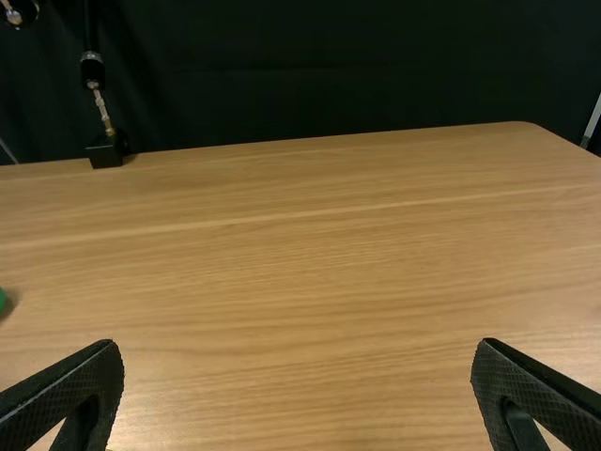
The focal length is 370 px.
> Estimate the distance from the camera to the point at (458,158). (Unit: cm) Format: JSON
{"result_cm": 52.9}
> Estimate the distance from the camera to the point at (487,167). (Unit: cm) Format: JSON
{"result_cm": 50.2}
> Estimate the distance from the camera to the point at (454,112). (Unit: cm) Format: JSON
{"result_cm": 71.7}
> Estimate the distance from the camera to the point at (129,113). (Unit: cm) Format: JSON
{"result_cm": 67.7}
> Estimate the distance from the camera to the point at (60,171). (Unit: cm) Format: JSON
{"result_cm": 56.0}
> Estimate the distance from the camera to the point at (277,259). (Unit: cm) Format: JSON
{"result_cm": 35.9}
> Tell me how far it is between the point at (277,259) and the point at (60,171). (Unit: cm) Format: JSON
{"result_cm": 41.7}
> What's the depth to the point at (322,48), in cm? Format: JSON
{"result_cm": 63.6}
